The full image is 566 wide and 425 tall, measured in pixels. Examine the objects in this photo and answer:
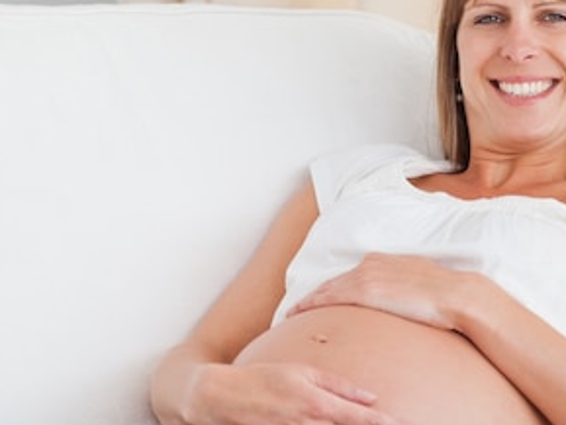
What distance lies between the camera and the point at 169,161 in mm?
1866

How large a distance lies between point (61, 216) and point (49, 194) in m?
0.02

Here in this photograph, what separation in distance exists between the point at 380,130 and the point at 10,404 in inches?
22.8

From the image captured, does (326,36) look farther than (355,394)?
Yes

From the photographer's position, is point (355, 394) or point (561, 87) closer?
point (355, 394)

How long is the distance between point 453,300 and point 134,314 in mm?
359

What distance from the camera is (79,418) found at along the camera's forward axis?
176 centimetres

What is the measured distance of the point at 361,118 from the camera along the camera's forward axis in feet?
6.69

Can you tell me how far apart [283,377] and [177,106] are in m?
0.43

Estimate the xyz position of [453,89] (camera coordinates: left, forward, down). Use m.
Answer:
(-0.20, 2.01, -0.14)

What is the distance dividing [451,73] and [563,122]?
0.18 metres

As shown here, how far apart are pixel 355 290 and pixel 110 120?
1.10 ft

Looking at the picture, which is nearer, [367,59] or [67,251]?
[67,251]

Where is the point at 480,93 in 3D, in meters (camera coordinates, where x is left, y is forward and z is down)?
(-0.22, 1.91, -0.13)

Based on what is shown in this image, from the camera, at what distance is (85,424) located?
176 cm

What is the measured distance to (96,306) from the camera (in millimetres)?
1780

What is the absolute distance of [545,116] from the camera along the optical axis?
1.86m

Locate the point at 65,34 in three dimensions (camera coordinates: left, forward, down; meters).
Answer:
(0.23, 1.88, -0.19)

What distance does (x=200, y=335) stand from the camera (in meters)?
1.81

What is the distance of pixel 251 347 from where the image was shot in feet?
5.70

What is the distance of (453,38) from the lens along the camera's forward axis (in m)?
1.99
